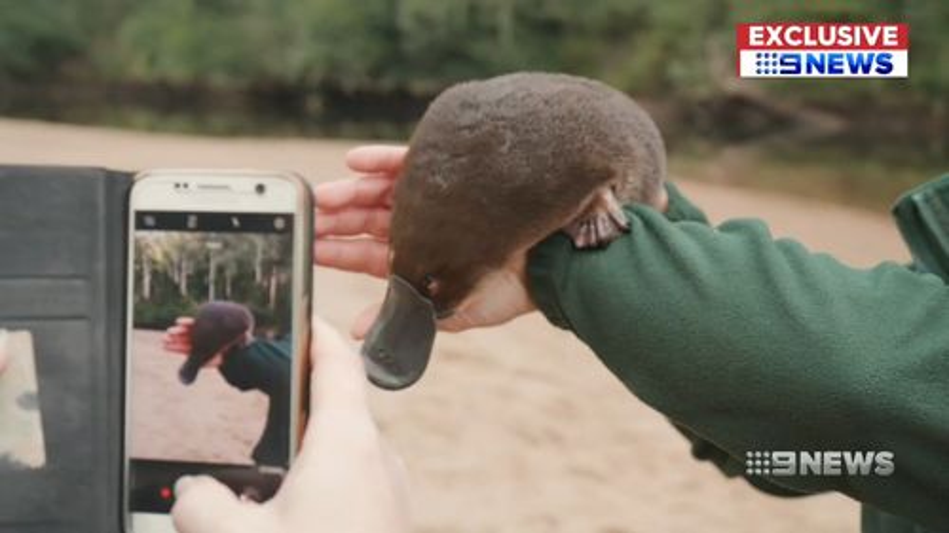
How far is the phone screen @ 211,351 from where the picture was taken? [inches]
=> 25.7 in
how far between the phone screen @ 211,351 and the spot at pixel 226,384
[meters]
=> 0.014 m
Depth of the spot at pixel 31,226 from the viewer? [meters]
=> 0.648 m
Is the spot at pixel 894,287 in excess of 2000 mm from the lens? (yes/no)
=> no
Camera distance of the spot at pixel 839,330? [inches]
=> 26.8 in
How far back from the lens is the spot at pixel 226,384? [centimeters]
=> 65.5 cm
